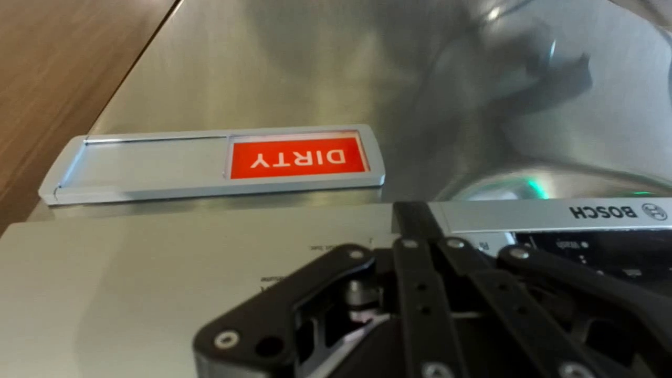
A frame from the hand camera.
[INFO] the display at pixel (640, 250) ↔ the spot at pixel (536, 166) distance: 3.0 in
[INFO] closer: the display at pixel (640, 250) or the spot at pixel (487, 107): the display at pixel (640, 250)
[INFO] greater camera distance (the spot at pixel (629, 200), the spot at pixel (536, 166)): the spot at pixel (536, 166)
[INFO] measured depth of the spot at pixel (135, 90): 11.2 in
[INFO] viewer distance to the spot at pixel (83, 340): 5.7 in
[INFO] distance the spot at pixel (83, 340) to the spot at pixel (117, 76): 9.7 in
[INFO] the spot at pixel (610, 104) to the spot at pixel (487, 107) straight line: 4.3 in
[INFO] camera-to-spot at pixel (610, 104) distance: 12.4 in
